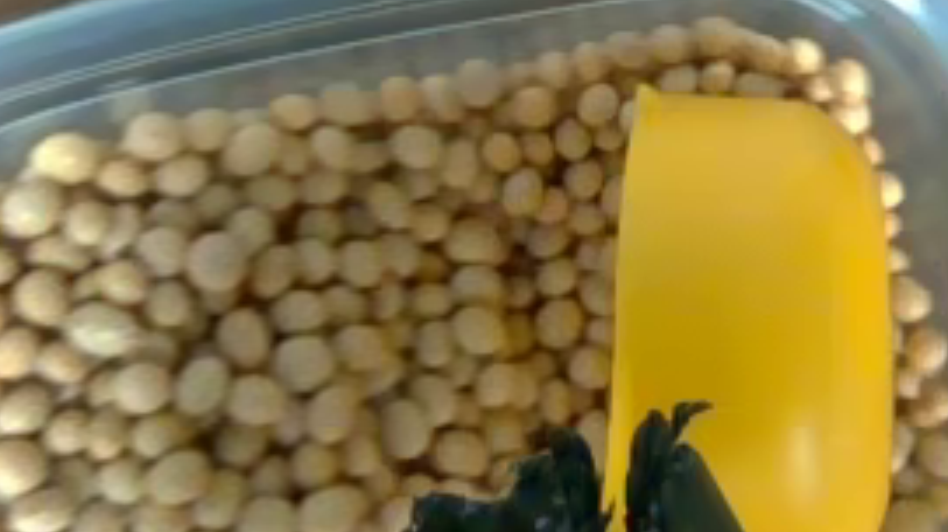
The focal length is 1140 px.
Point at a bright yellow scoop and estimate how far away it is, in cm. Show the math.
Position in the image: (750, 295)
Edge pixels: (617, 338), (889, 350)
Size in the image = √((889 - 617)² + (350 - 338)²) = 272 px
True size ≈ 3.2 cm
Depth = focal length × true size / size in the image = 1140 × 3.2 / 272 = 13.4 cm
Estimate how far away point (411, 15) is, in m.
0.149
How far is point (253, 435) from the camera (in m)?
0.140
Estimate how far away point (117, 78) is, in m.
0.137
